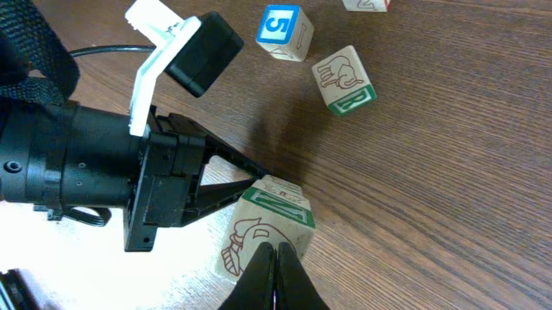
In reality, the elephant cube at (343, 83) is 1 inch wide.
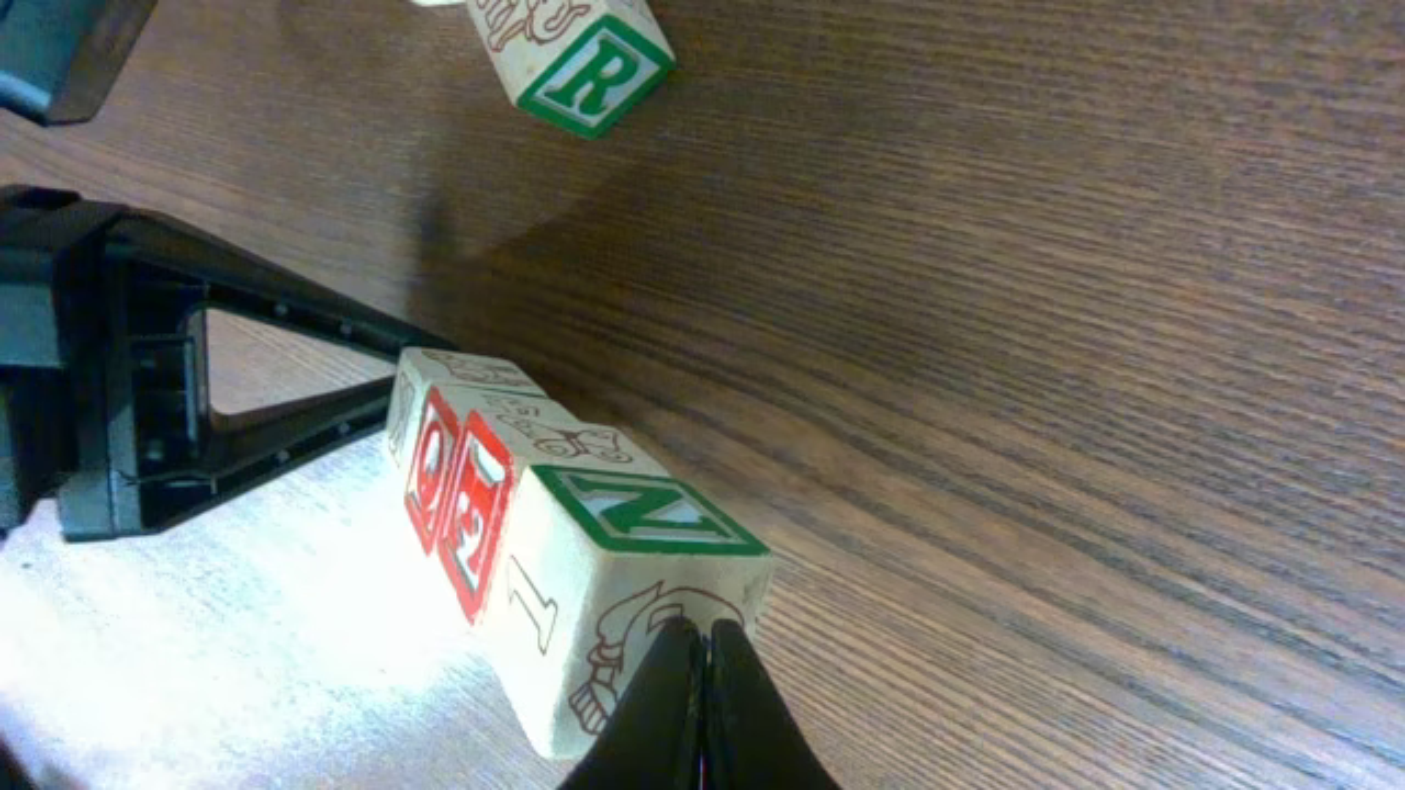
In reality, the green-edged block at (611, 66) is 1 inch wide.
